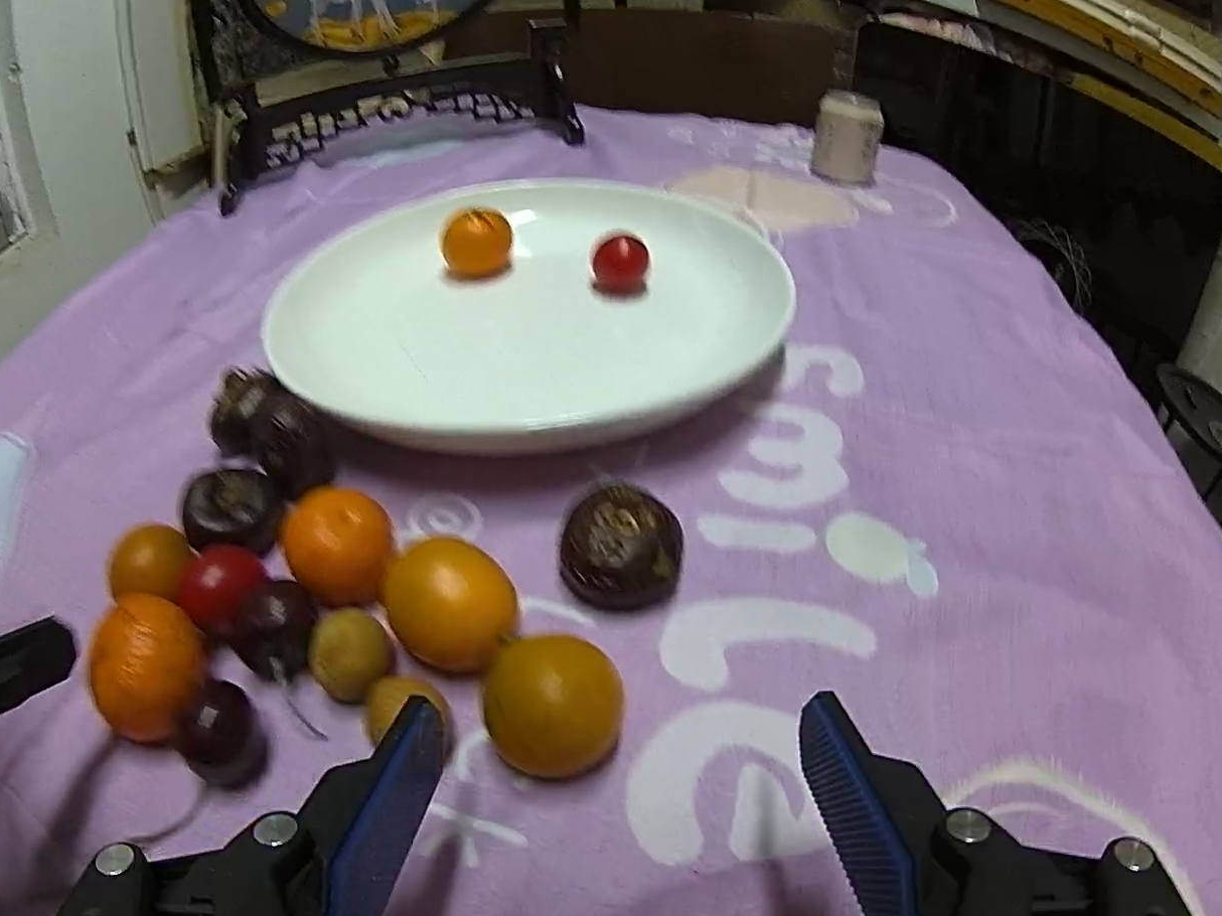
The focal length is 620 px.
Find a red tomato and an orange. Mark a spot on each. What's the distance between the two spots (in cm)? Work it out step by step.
Red tomato: pixel (222, 585), depth ≈ 16.6 cm
Orange: pixel (552, 706), depth ≈ 14.1 cm
Gap across the image ≈ 11.3 cm
Depth gap = 16.6 − 14.1 = 2.5 cm
Total distance = √(gap across the image² + depth gap²) = √(11.3² + 2.5²) = 11.6 cm
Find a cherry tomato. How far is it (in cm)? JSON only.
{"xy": [620, 261], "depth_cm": 28.8}
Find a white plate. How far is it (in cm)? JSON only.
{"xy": [394, 392], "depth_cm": 24.9}
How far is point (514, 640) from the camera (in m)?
0.169
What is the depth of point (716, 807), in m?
0.151
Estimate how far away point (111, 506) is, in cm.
20.8
